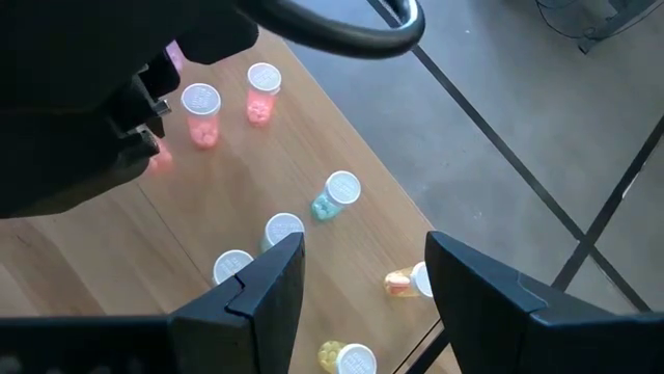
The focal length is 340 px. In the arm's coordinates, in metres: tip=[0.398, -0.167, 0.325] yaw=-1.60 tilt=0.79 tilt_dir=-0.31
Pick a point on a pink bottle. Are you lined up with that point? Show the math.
Pink bottle: pixel (264, 76)
Where the gripper would land if lowered vertically: (289, 293)
Offset right in the picture ~ -0.040 m
Offset up in the picture ~ 0.158 m
Picture right, in the arm's axes = (cos(yaw), sin(yaw)) = (cos(-1.60), sin(-1.60)) = (-0.029, -1.000)
Picture up, in the arm's axes = (-sin(yaw), cos(yaw)) = (1.000, -0.029)
Move = offset right * picture right + offset up * picture up = -0.040 * (-0.029, -1.000) + 0.158 * (1.000, -0.029) = (0.159, 0.035) m
Target = tip + move = (0.398, -0.167) + (0.159, 0.035) = (0.557, -0.132) m
Distance to move = sqrt(0.159**2 + 0.035**2) = 0.163 m
Lined up (within 0.02 m)? 0.163 >= 0.02, so no
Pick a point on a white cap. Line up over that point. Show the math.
White cap: pixel (201, 98)
Where the gripper would land if lowered vertically: (289, 293)
Offset right in the picture ~ -0.082 m
Offset up in the picture ~ 0.127 m
Picture right, in the arm's axes = (cos(yaw), sin(yaw)) = (cos(-1.60), sin(-1.60)) = (-0.029, -1.000)
Picture up, in the arm's axes = (-sin(yaw), cos(yaw)) = (1.000, -0.029)
Move = offset right * picture right + offset up * picture up = -0.082 * (-0.029, -1.000) + 0.127 * (1.000, -0.029) = (0.129, 0.078) m
Target = tip + move = (0.398, -0.167) + (0.129, 0.078) = (0.527, -0.089) m
Distance to move = sqrt(0.129**2 + 0.078**2) = 0.151 m
Lined up before moving (within 0.02 m)? 0.151 >= 0.02, so no
